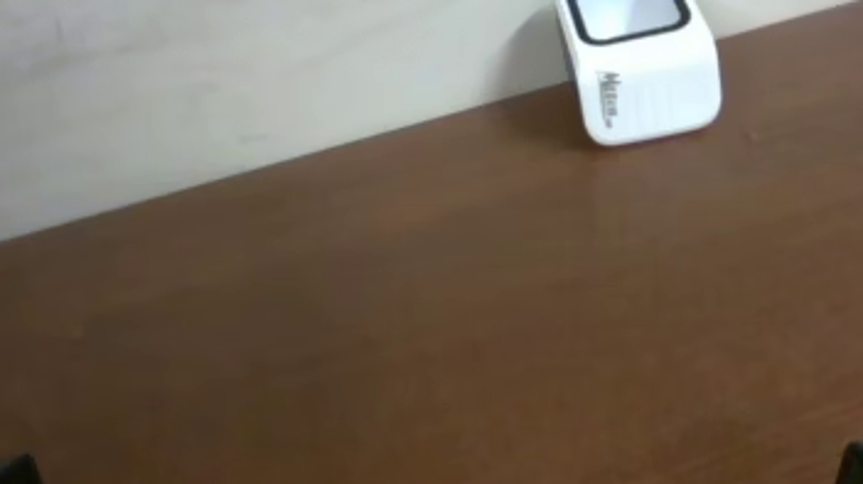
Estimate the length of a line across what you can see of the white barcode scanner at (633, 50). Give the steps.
Physical size ≈ 8.8 cm
Edge pixels: (572, 65), (708, 34)
Apparent size = √((708 - 572)² + (65 - 34)²) = 139 px
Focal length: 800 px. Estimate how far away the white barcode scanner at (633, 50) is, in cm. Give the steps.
Distance = focal length · physical size / apparent size = 800 · 8.8 / 139 = 50.6 cm
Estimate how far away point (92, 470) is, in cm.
37.0
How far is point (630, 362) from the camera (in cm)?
35.4
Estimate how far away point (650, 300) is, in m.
0.388
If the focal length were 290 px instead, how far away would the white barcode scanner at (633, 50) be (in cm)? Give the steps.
Distance = focal length · physical size / apparent size = 290 · 8.8 / 139 = 18.4 cm
